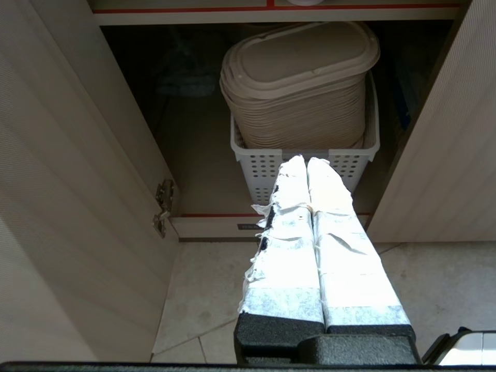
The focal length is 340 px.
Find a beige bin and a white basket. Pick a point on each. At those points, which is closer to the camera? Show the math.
Beige bin: at (296, 67), depth ≈ 49.4 cm
White basket: at (260, 160), depth ≈ 59.1 cm
Comparison: 49.4 < 59.1
Closer: beige bin
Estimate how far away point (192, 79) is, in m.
0.933
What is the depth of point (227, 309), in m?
0.696
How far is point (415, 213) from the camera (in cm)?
61.3
